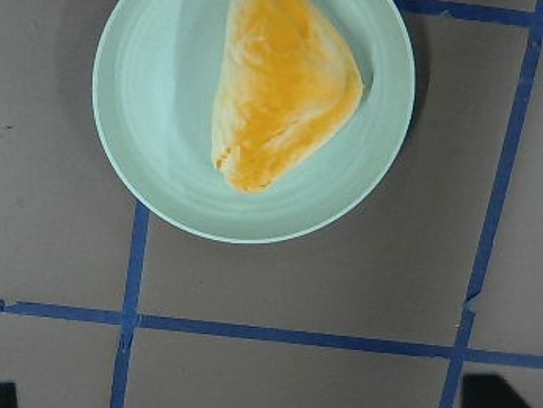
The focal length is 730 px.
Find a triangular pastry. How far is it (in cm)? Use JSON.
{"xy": [281, 76], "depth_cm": 42.2}
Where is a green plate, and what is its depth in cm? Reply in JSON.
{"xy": [145, 146], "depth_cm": 47.1}
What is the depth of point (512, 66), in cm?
47.1
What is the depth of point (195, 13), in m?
0.455
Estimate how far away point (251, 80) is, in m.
0.425
